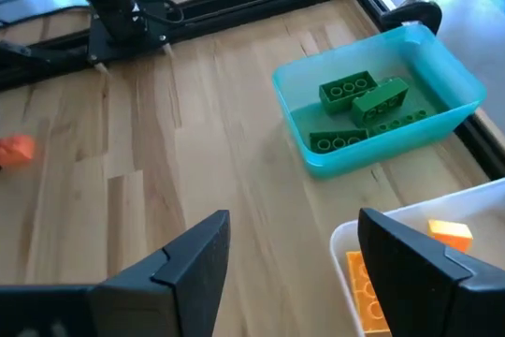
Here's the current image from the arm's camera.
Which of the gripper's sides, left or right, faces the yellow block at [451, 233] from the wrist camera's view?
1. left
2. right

2

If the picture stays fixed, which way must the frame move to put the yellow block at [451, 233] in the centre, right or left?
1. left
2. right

2

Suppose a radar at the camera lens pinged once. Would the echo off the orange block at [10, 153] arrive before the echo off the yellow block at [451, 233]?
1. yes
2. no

2

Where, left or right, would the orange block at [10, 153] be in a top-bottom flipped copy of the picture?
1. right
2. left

2

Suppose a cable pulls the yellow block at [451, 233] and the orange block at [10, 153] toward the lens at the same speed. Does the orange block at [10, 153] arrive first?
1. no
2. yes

1

